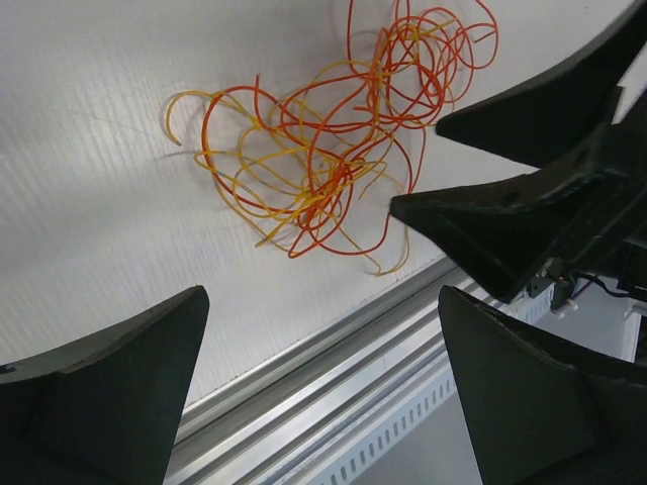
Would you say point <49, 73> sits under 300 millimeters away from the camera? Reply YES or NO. YES
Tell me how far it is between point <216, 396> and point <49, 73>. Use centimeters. Somewhere around 19.7 centimeters.
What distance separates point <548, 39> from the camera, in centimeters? Its depth is about 38.0 centimeters.
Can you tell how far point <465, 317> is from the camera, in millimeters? About 122 millimeters.
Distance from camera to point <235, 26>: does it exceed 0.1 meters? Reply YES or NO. YES
